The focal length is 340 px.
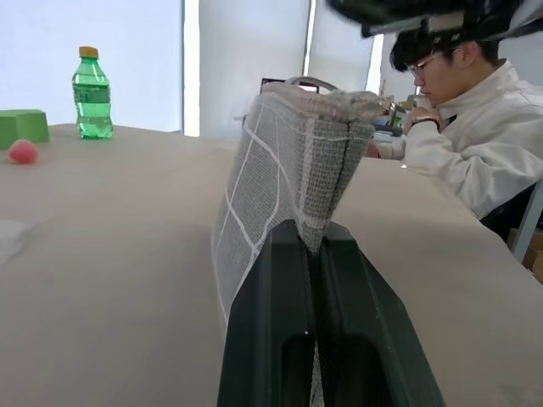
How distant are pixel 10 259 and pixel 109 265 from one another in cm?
6.6

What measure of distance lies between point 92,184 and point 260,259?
1.185 feet

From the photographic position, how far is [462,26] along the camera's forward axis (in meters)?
0.17

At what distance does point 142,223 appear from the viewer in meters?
0.28

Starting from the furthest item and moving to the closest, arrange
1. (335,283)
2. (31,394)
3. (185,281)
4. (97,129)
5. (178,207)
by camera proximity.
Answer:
(97,129) > (178,207) > (185,281) > (31,394) > (335,283)

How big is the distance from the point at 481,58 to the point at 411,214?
666 mm

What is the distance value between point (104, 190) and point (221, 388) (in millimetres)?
349

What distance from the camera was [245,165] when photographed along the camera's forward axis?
0.17 m

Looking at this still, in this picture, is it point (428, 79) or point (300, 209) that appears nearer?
point (300, 209)

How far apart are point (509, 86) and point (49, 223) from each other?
0.97 meters

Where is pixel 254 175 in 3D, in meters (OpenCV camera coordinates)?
(-0.008, -0.014, 0.156)

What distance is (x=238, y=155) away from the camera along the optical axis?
182 mm

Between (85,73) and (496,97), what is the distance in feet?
2.98

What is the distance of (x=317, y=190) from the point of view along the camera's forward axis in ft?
0.24

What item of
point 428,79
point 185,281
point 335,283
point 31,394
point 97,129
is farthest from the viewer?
point 428,79

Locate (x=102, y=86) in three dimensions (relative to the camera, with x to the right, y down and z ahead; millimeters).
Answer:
(-315, -219, 608)

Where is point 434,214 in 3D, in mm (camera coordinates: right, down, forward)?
(181, 11, 367)

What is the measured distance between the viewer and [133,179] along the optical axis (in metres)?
0.40

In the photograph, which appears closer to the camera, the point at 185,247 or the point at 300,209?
the point at 300,209

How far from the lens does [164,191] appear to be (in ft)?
1.20

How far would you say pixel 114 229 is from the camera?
267mm

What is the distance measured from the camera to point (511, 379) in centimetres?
15.3

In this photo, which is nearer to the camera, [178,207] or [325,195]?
[325,195]
